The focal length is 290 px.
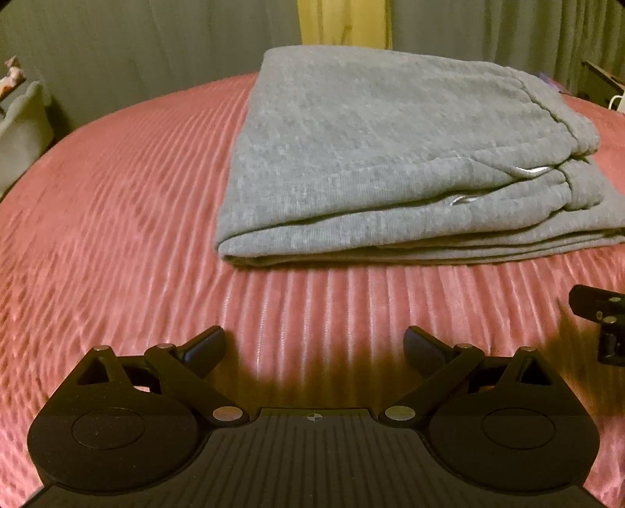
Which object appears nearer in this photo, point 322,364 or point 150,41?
point 322,364

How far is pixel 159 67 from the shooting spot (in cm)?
85.8

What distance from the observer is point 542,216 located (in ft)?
0.473

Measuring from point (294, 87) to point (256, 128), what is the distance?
5.3 centimetres

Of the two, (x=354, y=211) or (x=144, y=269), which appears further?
(x=144, y=269)

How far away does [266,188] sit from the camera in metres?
0.158

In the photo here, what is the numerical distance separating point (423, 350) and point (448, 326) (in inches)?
1.89

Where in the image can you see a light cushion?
[24, 129]

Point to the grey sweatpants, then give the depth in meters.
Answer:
(371, 156), 0.165 meters

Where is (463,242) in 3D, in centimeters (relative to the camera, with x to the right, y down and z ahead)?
(8.8, -0.9, 15.6)

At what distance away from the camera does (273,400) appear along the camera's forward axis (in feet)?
0.447

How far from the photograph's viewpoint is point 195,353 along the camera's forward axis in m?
0.105

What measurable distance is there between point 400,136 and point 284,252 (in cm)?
11.1

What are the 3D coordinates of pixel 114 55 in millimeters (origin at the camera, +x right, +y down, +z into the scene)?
(-821, -832, 762)

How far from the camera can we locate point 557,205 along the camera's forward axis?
14.5 centimetres

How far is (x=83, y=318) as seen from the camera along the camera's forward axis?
0.169 metres

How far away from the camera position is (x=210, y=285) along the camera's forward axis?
0.176 meters

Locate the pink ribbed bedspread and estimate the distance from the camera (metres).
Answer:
(117,219), 0.223 metres

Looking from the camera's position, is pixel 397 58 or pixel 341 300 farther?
pixel 397 58

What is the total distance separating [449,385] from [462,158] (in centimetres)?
12.1
